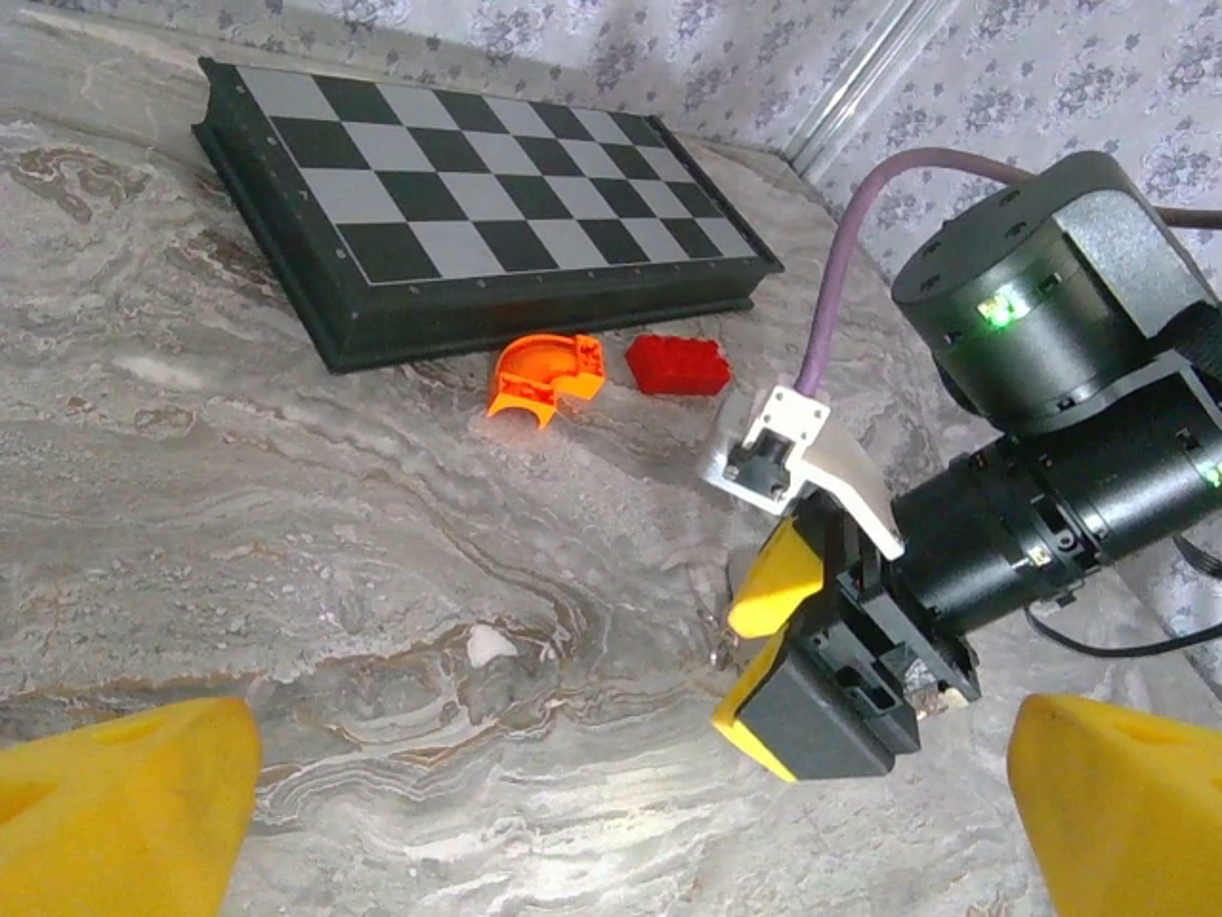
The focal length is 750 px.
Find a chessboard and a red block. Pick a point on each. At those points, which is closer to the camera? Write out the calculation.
Chessboard: at (430, 220), depth: about 39.3 cm
Red block: at (669, 363), depth: about 46.3 cm
Comparison: 39.3 < 46.3
Closer: chessboard
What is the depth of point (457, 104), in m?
0.476
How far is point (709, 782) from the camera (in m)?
0.328
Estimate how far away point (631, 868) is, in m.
0.289
